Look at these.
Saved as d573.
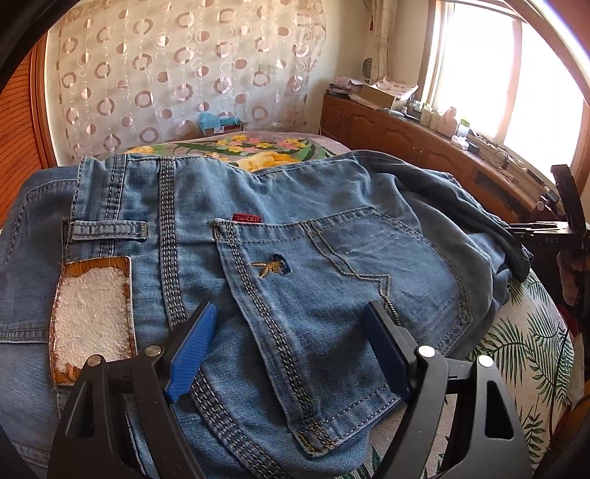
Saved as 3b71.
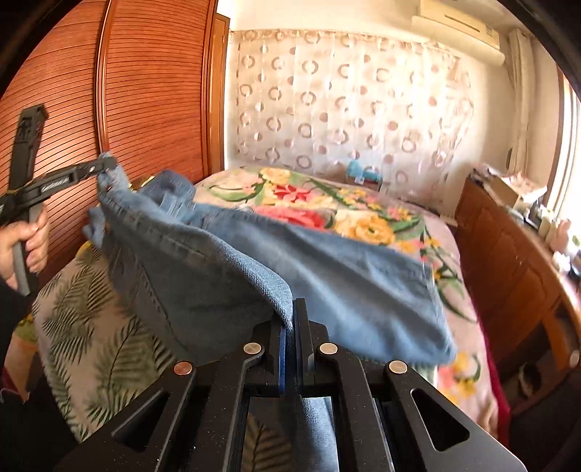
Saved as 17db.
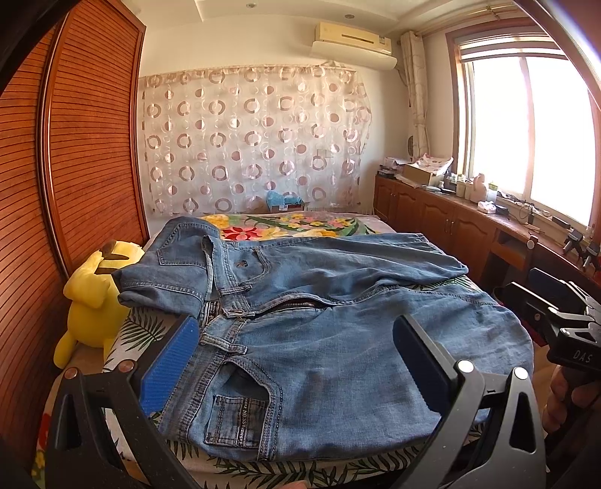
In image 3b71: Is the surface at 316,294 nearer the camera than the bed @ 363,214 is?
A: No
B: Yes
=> B
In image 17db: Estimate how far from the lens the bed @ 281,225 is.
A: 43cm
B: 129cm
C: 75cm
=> B
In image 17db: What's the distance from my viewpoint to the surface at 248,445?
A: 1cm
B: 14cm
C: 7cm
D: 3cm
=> B
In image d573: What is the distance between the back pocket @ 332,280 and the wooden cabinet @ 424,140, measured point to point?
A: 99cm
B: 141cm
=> B
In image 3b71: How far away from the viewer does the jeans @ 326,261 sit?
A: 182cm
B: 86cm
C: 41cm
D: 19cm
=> C
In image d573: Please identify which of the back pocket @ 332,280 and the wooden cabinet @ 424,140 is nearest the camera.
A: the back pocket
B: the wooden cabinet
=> A
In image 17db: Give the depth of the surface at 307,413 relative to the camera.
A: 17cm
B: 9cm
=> A
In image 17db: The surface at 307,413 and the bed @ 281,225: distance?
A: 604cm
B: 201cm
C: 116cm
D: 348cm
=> C
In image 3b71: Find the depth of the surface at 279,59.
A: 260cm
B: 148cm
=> B
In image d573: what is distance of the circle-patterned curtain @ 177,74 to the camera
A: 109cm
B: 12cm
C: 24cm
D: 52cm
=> A
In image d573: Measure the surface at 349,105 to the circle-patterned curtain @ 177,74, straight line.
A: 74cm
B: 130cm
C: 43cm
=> B
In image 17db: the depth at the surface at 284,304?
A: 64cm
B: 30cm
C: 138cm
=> B
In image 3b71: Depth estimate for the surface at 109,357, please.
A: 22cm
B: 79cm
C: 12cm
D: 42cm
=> A
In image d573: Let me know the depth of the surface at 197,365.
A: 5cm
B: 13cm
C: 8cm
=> C
